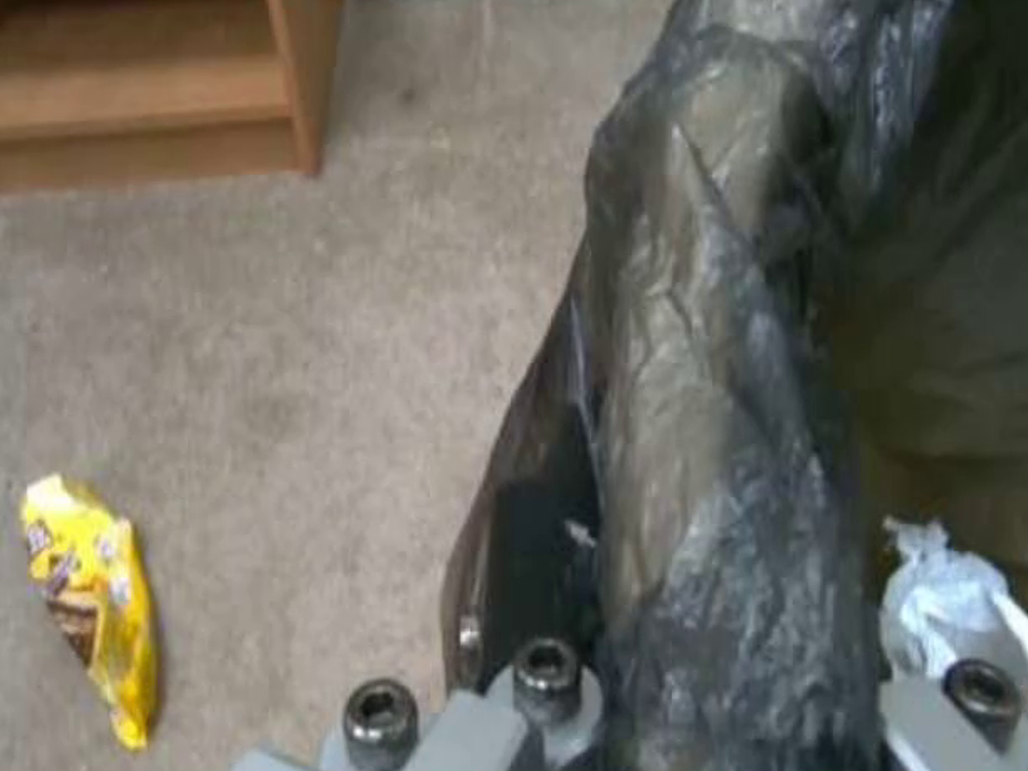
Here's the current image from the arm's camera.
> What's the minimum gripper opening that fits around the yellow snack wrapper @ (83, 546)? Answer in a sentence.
The yellow snack wrapper @ (83, 546) has a width of 7 cm.
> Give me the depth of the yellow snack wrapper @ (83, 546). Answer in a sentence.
From the lens, the yellow snack wrapper @ (83, 546) is about 62 cm away.
